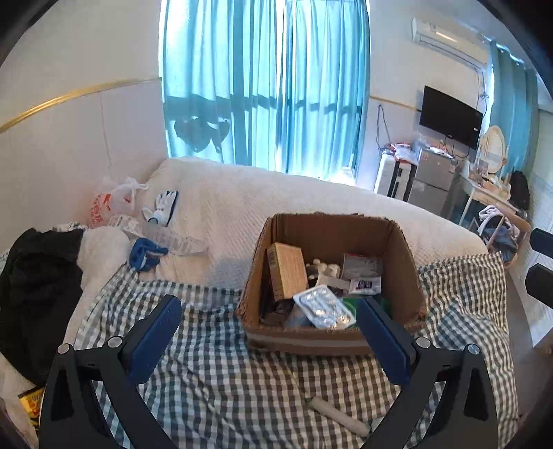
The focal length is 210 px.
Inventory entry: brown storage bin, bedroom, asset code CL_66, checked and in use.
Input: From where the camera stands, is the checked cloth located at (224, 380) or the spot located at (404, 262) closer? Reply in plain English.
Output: The checked cloth is closer to the camera.
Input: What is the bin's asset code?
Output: The bin's asset code is CL_66.
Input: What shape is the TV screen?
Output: Rectangular
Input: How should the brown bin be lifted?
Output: Grip it firmly on opposite sides and keep it level so nothing spills out.
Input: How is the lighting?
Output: Bright, with daylight through the curtains
